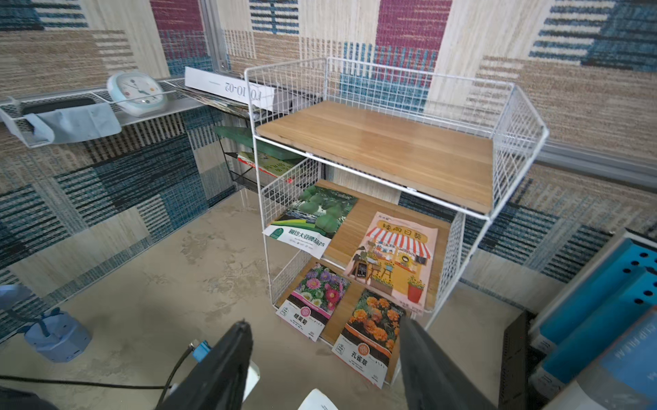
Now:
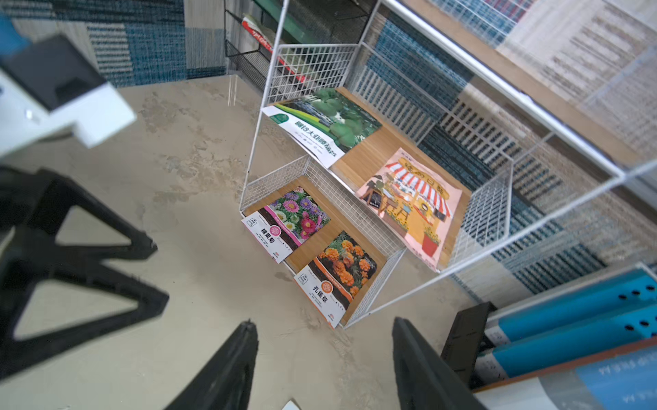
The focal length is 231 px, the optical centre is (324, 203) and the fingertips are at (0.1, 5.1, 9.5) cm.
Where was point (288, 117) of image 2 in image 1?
[282, 229]
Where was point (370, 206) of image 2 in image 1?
[358, 277]
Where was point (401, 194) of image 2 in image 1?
[383, 255]
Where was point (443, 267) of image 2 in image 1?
[432, 307]
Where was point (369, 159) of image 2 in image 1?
[352, 234]
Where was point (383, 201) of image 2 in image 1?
[368, 268]
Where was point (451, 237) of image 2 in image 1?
[435, 276]
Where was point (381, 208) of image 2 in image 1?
[367, 276]
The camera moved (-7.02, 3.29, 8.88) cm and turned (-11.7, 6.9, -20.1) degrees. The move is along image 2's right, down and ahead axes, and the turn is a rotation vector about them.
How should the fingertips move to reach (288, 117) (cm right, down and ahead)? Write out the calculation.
Same point in image 1: (282, 229)
Lens distortion: small, but non-square pixels can throw off triangulation
Depth ≈ 30.8 cm
Right of the camera ≈ -4.9 cm
Down from the camera ≈ -10.7 cm
Offset = (right, down, depth) − fingertips = (-4.9, -10.7, 30.8) − (0.1, 5.1, 9.5) = (-5.0, -15.8, 21.3) cm
Between the fingers? no
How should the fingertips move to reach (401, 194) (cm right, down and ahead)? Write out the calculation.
Same point in image 1: (383, 255)
Lens distortion: small
With the camera's turn undone = (383, 255) rotated by (11.7, -6.9, 20.1) degrees = (341, 219)
Parallax in x = 341 − 401 = -60 px
Pixels from centre = 341 − 324 = 17 px
Depth = (focal length × move right − pixels from centre × move ahead) / parallax = (231 × (-7.02) − 17 × 8.88) / (-60) = (-1621.62 − 150.96) / (-60) = -1772.58 / (-60) = 29.5 cm
Right of the camera ≈ 9.9 cm
Down from the camera ≈ -1.0 cm
Offset = (right, down, depth) − fingertips = (9.9, -1.0, 29.5) − (0.1, 5.1, 9.5) = (9.8, -6.1, 20.0) cm
Between the fingers? no
